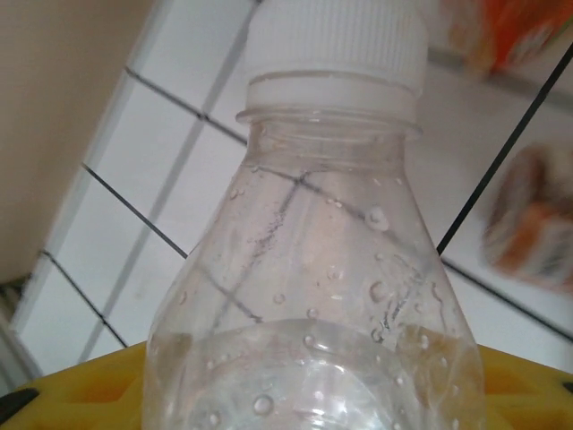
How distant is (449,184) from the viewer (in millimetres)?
197

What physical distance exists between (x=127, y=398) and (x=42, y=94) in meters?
0.380

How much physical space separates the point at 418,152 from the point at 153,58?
245mm

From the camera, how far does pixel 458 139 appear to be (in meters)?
0.197

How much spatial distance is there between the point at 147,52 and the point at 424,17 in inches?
9.29

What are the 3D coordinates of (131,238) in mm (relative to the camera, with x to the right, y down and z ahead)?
(-136, 17, 308)

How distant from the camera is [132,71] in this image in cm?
32.4

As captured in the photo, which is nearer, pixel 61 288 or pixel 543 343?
pixel 543 343

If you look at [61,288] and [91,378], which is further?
[61,288]

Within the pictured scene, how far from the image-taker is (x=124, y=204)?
31.5 cm

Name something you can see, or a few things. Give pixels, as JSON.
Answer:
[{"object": "clear bottle", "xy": [322, 269]}]

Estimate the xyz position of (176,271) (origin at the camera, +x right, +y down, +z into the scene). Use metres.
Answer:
(-0.087, 0.042, 0.281)

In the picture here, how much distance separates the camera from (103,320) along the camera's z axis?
1.044ft

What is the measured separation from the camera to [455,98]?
7.85 inches

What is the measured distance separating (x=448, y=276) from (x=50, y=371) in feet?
1.235

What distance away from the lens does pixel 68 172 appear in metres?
0.358

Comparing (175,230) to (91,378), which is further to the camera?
(175,230)

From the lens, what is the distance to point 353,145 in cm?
6.9
